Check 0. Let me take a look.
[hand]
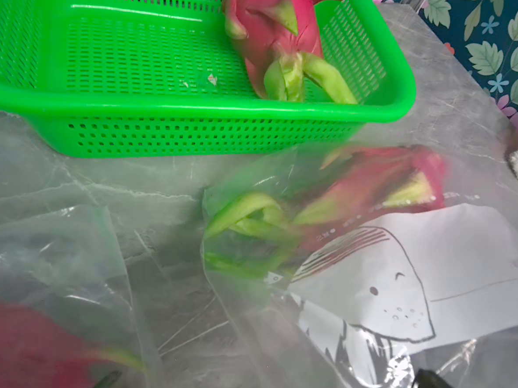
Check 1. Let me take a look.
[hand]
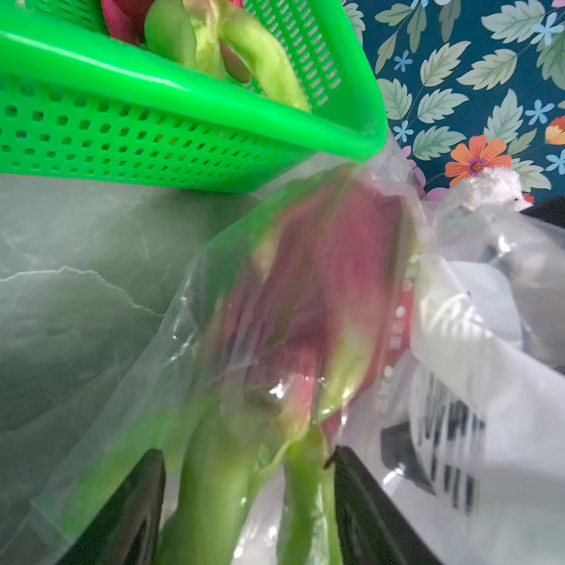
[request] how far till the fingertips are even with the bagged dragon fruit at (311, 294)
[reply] approximately 3.8 cm
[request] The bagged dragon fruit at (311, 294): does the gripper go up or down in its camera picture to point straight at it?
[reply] up
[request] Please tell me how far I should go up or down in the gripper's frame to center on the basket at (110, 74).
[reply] up 9.8 cm
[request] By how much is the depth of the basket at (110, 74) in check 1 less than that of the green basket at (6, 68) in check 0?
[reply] 13.4 cm
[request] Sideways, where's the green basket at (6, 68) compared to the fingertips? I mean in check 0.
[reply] left 20.7 cm
